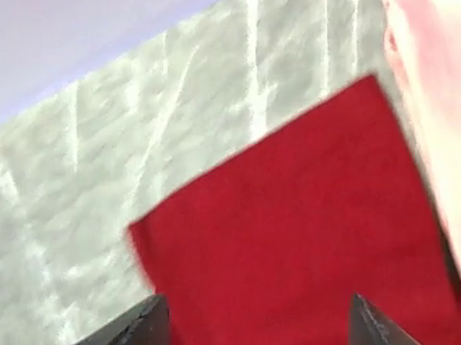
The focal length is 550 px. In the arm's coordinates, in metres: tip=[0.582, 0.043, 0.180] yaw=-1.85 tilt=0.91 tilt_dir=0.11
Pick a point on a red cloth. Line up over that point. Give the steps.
Red cloth: at (259, 252)
Spot straight below the gripper: (397, 261)
Offset right in the picture ~ -0.082 m
Offset up in the picture ~ 0.003 m
Picture right, in the arm's axes = (cos(yaw), sin(yaw)) = (cos(-1.85), sin(-1.85)) = (-0.276, -0.961)
Picture up, in the arm's axes = (-sin(yaw), cos(yaw)) = (0.961, -0.276)
Move = offset right * picture right + offset up * picture up = -0.082 * (-0.276, -0.961) + 0.003 * (0.961, -0.276) = (0.026, 0.078) m
New position = tip + move = (0.582, 0.043) + (0.026, 0.078) = (0.608, 0.121) m
Length of the move = sqrt(0.026**2 + 0.078**2) = 0.082 m
Already lined up (within 0.02 m)? 0.082 >= 0.02, so no
